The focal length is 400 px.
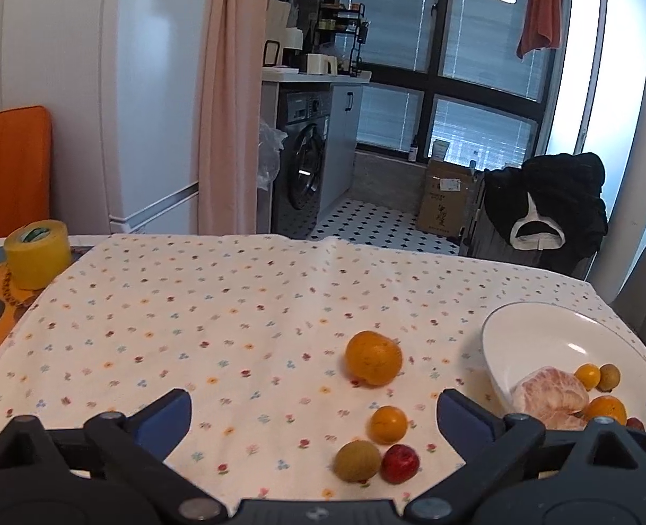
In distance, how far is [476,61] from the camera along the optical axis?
2.333 m

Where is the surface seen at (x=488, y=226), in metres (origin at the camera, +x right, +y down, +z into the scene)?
(0.540, -0.124, 1.211)

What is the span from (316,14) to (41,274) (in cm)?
273.3

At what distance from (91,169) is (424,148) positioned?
2.349 metres

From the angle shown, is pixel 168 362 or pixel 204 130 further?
pixel 204 130

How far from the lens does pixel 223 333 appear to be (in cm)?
32.9

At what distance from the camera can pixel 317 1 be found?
7.784 ft

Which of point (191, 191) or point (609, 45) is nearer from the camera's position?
point (191, 191)

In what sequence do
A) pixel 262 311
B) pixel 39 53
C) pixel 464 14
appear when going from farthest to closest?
pixel 464 14 → pixel 39 53 → pixel 262 311

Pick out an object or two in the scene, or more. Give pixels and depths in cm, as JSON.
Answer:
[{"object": "yellow tape roll", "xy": [37, 254], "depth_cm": 34.2}, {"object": "small orange fruit", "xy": [387, 424], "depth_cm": 24.1}, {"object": "white plate", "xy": [532, 333], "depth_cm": 34.4}, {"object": "small red fruit", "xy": [401, 464], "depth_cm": 21.5}, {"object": "brown-green round fruit", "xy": [357, 460], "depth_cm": 21.4}]

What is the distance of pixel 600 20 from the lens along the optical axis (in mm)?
1312

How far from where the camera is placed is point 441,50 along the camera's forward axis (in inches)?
93.60

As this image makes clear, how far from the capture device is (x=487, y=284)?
469mm

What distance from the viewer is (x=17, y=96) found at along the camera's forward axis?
0.791m

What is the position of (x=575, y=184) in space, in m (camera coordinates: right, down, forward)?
(0.791, -0.262, 1.047)

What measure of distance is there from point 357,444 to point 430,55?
279.9 cm

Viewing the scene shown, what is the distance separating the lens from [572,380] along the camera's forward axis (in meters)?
0.283

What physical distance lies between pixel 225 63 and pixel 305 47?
173.7cm
